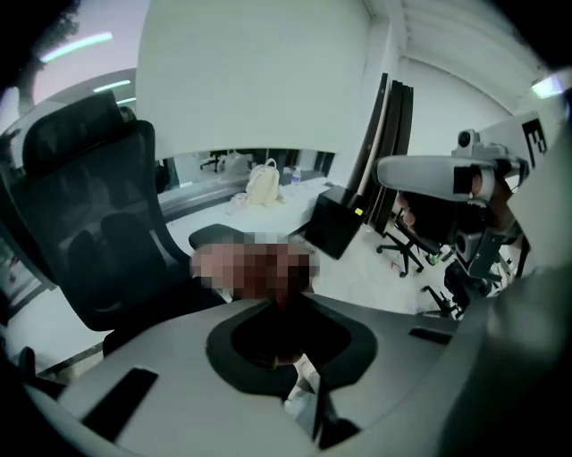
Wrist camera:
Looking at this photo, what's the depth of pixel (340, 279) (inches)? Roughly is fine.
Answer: 41
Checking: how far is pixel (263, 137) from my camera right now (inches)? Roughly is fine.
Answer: 27
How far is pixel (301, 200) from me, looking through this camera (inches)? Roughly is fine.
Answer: 43
